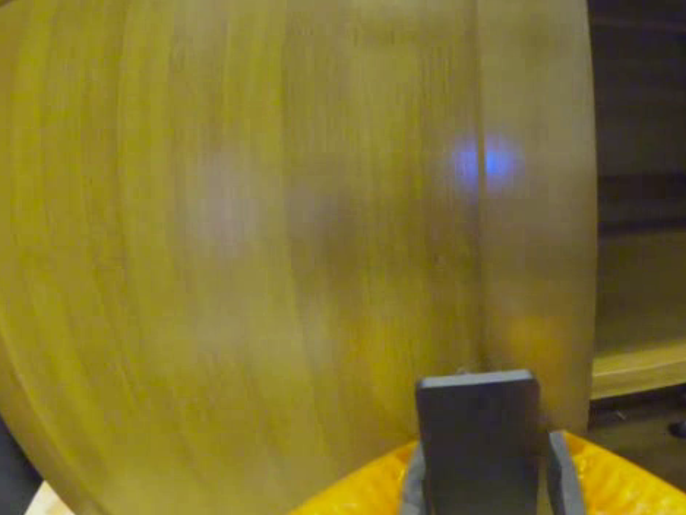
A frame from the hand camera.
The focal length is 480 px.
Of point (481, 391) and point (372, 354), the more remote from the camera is point (372, 354).
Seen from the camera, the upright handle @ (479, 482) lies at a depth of 11 cm.
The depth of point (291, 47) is 13 cm.
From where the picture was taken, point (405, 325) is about 14 cm away.
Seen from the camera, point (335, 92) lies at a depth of 13 cm.
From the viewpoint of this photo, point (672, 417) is 47 cm away.
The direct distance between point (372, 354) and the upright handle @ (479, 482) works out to 6 cm.
